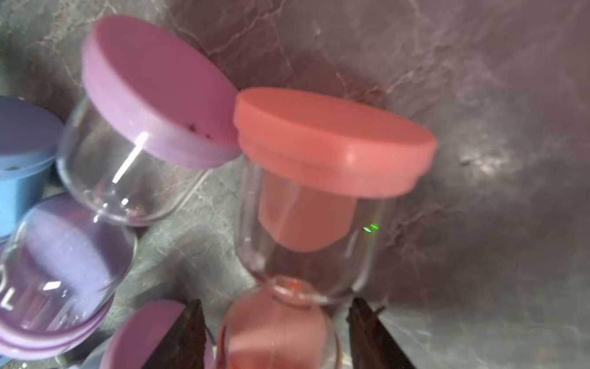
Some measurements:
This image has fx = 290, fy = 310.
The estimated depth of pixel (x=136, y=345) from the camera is 0.103 meters.
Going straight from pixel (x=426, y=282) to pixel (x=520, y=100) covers 0.057 meters.
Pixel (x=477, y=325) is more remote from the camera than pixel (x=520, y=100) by 0.025 meters.
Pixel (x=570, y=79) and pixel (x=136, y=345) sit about 0.146 meters from each other.
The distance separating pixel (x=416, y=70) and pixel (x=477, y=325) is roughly 0.078 meters.
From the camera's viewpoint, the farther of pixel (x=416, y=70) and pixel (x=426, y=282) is pixel (x=426, y=282).
